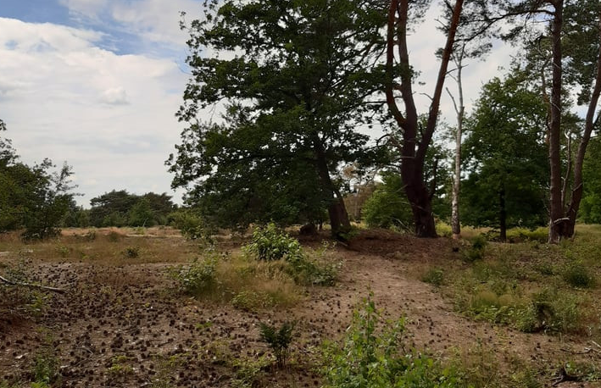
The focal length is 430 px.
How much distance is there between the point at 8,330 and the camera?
19.0 ft

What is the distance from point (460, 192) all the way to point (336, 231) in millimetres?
13108

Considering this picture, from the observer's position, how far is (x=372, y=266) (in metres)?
12.0

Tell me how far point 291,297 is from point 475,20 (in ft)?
47.1

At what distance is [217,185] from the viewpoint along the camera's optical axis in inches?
615

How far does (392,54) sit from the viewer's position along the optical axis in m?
16.3

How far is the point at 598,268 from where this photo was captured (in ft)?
37.9

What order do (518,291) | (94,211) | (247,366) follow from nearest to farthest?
1. (247,366)
2. (518,291)
3. (94,211)

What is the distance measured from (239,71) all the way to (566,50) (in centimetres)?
1435

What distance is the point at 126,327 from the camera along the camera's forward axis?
627cm

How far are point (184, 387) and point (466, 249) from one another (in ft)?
39.3

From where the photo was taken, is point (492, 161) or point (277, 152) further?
point (492, 161)

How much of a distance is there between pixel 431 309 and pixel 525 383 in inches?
135

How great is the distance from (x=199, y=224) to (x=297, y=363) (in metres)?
13.9

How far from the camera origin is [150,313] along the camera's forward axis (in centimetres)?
694

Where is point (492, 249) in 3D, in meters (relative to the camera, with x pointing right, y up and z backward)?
(6.52, -1.89, -14.65)

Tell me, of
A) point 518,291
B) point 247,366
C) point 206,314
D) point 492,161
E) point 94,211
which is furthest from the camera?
point 94,211

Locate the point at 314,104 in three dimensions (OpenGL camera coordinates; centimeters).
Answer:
(49, 322, -1551)

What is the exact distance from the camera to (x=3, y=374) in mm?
4596

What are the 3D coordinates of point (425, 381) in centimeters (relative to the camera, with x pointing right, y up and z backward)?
(100, -150, -346)

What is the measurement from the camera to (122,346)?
219 inches

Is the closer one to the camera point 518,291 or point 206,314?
point 206,314

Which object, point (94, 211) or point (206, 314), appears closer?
point (206, 314)
